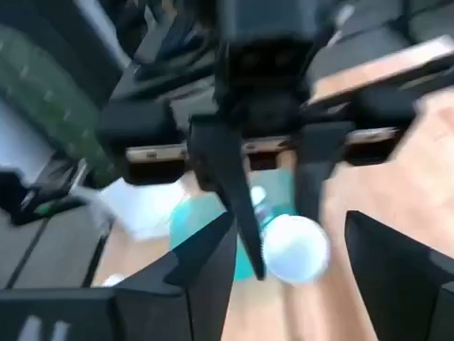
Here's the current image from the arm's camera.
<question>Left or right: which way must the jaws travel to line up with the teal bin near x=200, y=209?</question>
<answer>Left!</answer>
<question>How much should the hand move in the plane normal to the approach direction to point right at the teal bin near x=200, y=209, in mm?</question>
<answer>It's 112 millimeters left and 164 millimeters down in the gripper's frame.</answer>
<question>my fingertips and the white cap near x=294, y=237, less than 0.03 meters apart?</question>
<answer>yes</answer>
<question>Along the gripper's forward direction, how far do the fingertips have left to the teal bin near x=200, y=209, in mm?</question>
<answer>I'd say 319 millimeters.</answer>
